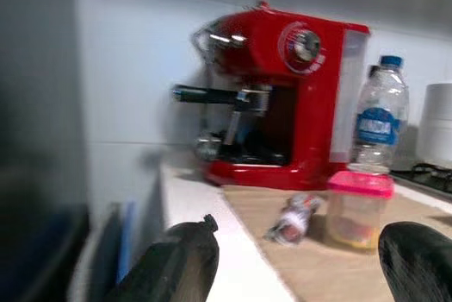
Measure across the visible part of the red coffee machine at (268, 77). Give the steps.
Actual size: about 26.4 cm
Edge pixels: (250, 185), (280, 11)
Size in pixels = sqrt((280 - 250)^2 + (185 - 11)^2) = 177 px
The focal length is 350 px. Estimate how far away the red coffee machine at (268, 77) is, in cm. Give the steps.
Depth = focal length * actual size / size in pixels = 350 * 26.4 / 177 = 52.2 cm
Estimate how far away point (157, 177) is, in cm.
74.0
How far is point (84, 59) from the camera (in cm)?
63.8
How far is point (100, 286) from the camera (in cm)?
42.4
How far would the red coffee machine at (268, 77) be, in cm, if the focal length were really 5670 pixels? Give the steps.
Depth = focal length * actual size / size in pixels = 5670 * 26.4 / 177 = 845.7 cm
